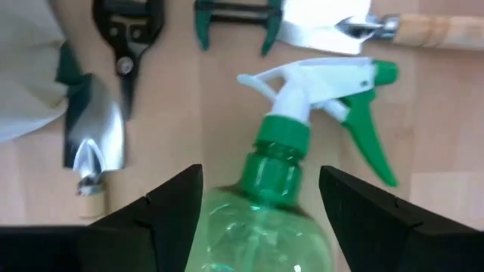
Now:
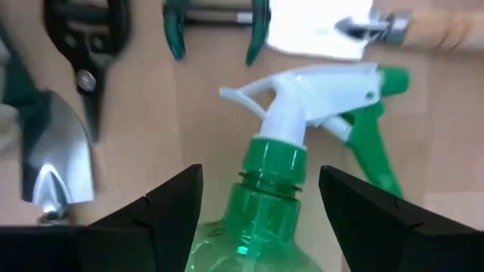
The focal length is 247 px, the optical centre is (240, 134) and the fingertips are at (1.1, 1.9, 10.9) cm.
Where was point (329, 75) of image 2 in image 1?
[330, 65]
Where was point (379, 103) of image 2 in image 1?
[372, 90]
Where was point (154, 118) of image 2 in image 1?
[180, 99]
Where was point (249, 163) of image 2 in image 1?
[262, 136]
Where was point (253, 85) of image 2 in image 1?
[267, 73]
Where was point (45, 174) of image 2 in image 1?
[85, 146]
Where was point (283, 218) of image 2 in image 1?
[289, 182]
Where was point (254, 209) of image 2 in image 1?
[264, 175]
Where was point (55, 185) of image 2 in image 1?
[92, 156]
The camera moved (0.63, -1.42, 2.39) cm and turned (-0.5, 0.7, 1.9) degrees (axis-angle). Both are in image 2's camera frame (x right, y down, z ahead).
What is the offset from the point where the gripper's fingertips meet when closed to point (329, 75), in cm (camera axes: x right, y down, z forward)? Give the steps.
Match in image 1: (330, 65)
Lens distortion: small
Corrected for the turn = (330, 65) rotated by (0.5, -0.7, -1.9) degrees = (324, 60)
Shift in y = 60 − 75 = -15 px
Pixels from centre = 60 − 134 = -74 px
Depth = (focal length × move down − pixels from centre × move ahead) ÷ shift = (247 × (-1.42) − (-74) × 2.39) ÷ (-15) = (-350.74 − (-176.86)) ÷ (-15) = -173.88 ÷ (-15) = 11.6 cm
Right of the camera = (x − centre x) × depth ÷ focal length = (329 − 240) × 11.6 ÷ 247 = 4.2 cm
Down from the camera = (y − centre y) × depth ÷ focal length = (75 − 134) × 11.6 ÷ 247 = -2.8 cm
From the fingertips = (right, down, depth) − fingertips = (4.2, -2.8, 11.6) − (1.1, 1.9, 10.9) = (3.1, -4.7, 0.7) cm
Would closing now pinch that exact spot? no
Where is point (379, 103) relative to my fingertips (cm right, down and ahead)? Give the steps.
Match in image 1: (372, 90)
Lens distortion: small, but the parallax is too slight for a reliable depth
Depth ≈ 12.0 cm
Right of the camera = (x − centre x) × depth ÷ focal length = (379 − 240) × 12.0 ÷ 247 = 6.8 cm
Down from the camera = (y − centre y) × depth ÷ focal length = (103 − 134) × 12.0 ÷ 247 = -1.5 cm
From the fingertips = (right, down, depth) − fingertips = (6.8, -1.5, 12.0) − (1.1, 1.9, 10.9) = (5.7, -3.4, 1.1) cm
Would closing now pinch that exact spot? no
